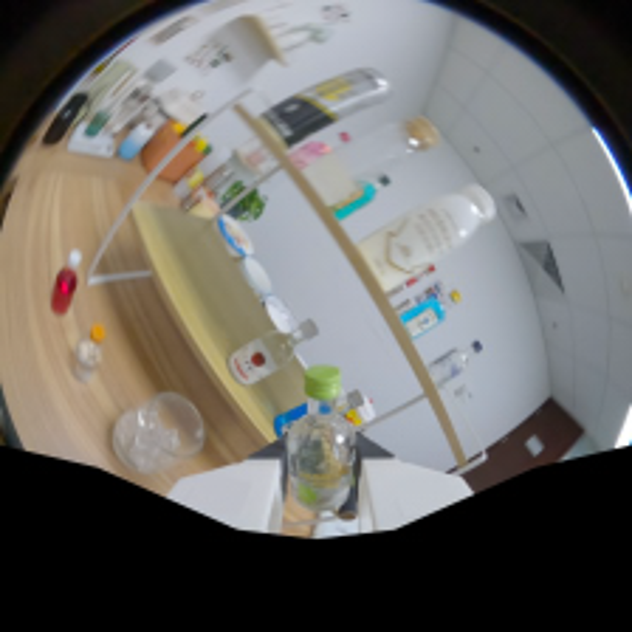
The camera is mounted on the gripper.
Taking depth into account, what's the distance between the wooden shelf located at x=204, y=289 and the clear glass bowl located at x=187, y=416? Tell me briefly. Around 15 cm, point to point.
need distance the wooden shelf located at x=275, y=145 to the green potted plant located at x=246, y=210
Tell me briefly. Around 130 cm.
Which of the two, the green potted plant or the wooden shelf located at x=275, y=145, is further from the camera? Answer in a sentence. The green potted plant is the farther one.
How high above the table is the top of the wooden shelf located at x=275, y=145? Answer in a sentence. Its top is 33 cm up.
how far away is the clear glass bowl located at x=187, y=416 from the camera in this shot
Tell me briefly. 20 cm from the camera.
